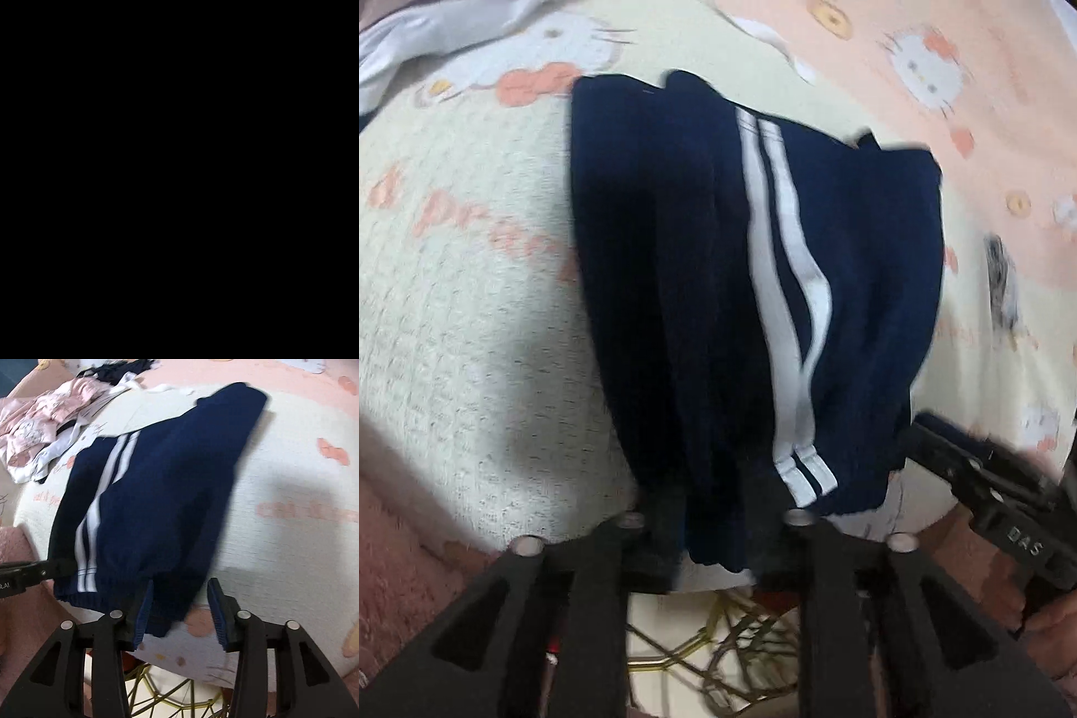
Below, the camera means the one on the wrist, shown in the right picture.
Q1. Which has the larger depth value, the surface at column 516, row 294 or the surface at column 765, row 380?
A1. Farther: the surface at column 765, row 380

Q2. Which has the larger depth value, the surface at column 787, row 223 or the surface at column 669, row 375?
A2. Farther: the surface at column 787, row 223

Q3. Range to the surface at column 698, row 302 in centimetres?
A3. Roughly 10.4 centimetres.

Q4. Estimate the distance between the camera and the surface at column 782, row 418. In centimetres, please.
A4. Somewhere near 11.6 centimetres.

Q5. For this image, determine the depth of the surface at column 611, row 337. In centimetres, please.
A5. I'd estimate 10.5 centimetres.

Q6. I want to know how far the surface at column 787, row 223 is from the surface at column 698, row 302. In centimetres, please.
A6. Around 5.7 centimetres.

